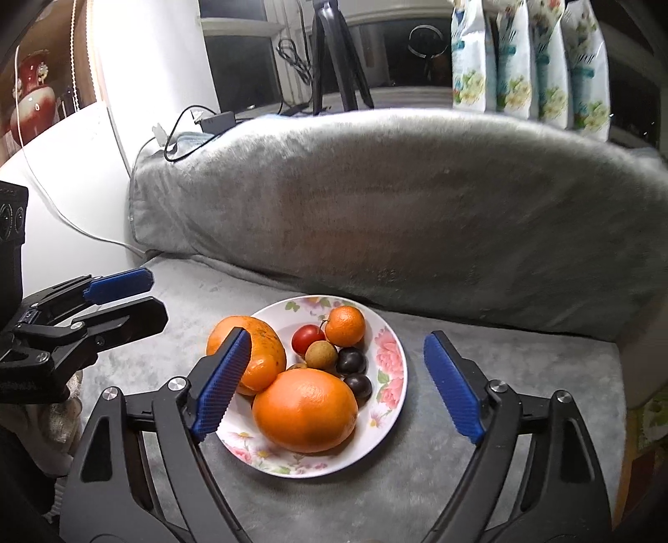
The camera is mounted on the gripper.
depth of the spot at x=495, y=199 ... 16 centimetres
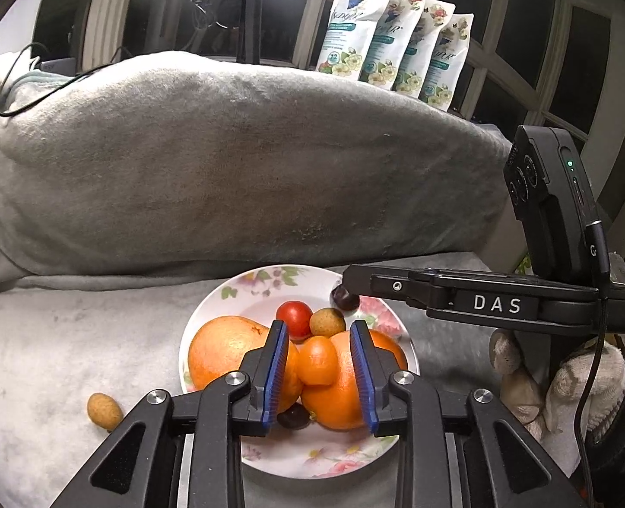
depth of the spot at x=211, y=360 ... 12 centimetres
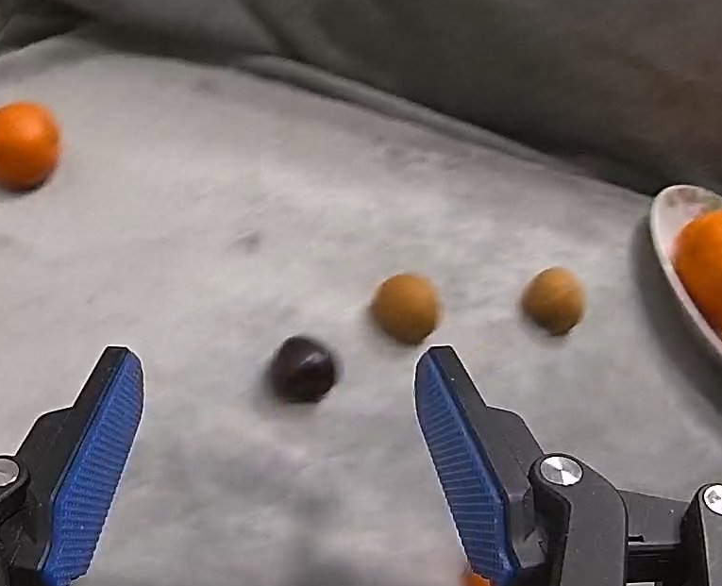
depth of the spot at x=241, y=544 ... 16 centimetres
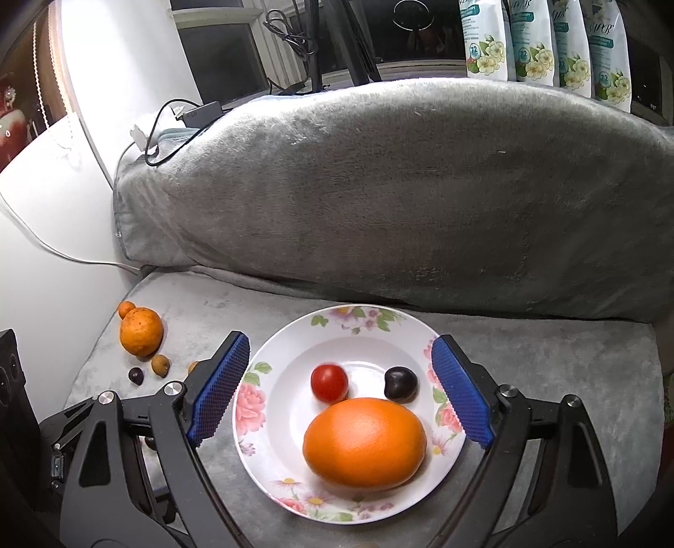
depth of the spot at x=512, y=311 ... 20 centimetres
